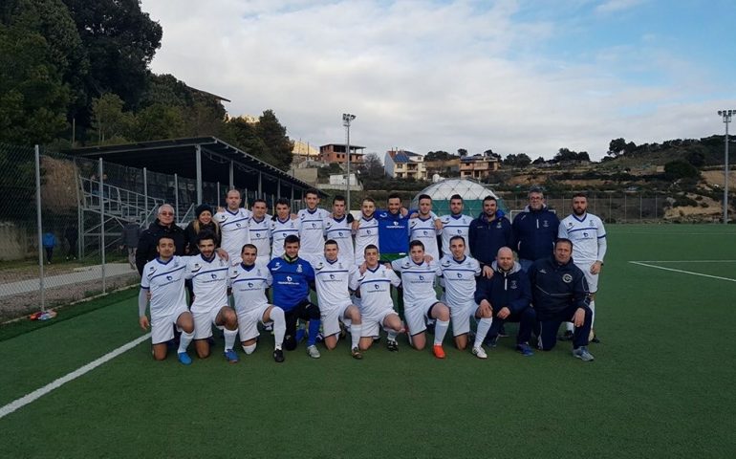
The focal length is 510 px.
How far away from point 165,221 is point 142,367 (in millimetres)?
1666

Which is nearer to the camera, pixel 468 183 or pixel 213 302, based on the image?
pixel 213 302

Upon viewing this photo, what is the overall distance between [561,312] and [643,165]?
8247 centimetres

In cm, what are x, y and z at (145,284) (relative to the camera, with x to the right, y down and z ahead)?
(-232, 57, 530)

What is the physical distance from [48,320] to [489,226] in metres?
5.95

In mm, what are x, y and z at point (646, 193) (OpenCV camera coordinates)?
(28249, -3634, 51469)

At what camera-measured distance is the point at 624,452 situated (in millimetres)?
3135

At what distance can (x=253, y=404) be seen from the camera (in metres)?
3.92

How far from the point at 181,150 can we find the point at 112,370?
13.4 meters

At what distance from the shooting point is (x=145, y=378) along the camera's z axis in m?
4.58

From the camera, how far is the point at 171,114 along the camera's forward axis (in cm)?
2628

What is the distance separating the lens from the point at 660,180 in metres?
62.8

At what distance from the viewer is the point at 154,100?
118 feet

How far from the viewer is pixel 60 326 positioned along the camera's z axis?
6.60 metres

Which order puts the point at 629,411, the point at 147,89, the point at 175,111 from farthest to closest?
the point at 147,89 → the point at 175,111 → the point at 629,411

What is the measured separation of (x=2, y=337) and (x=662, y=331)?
7.94 metres

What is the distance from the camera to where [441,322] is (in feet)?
17.7

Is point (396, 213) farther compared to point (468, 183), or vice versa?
point (468, 183)

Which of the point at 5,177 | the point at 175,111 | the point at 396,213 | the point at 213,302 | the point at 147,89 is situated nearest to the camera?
the point at 213,302

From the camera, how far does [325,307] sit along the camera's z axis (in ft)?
18.6

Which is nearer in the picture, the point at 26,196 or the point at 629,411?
the point at 629,411

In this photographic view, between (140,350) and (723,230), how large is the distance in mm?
33108

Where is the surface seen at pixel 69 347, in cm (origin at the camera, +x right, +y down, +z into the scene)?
(-329, 130, 559)
